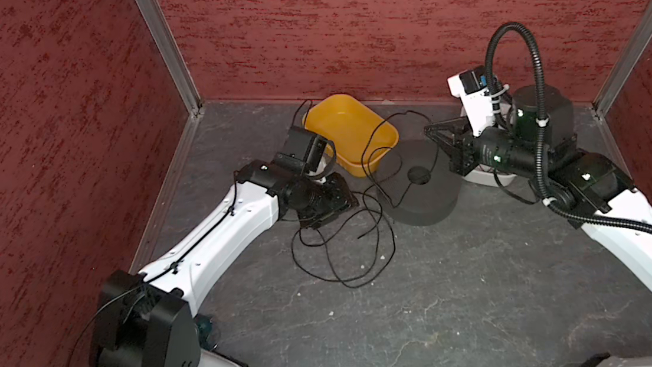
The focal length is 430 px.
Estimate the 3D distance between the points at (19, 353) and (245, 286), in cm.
36.6
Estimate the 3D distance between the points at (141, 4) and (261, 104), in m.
0.384
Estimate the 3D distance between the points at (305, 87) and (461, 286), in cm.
69.4
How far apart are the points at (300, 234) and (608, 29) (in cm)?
90.9
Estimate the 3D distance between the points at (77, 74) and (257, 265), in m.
0.513
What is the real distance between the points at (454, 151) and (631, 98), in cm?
76.5
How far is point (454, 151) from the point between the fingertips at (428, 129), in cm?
6.7
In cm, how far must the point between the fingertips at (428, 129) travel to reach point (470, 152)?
10.3
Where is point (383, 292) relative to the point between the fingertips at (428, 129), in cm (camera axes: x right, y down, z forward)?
-7.0, 33.5, 20.4
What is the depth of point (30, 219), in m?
0.691
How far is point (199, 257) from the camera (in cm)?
47.7
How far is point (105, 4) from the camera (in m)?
0.885
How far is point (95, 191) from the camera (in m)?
0.855
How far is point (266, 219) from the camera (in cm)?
57.3
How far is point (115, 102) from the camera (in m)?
0.920
